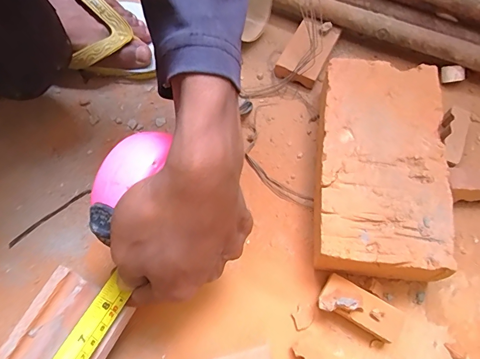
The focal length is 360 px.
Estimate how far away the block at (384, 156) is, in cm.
32.0
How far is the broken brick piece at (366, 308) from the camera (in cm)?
28.4
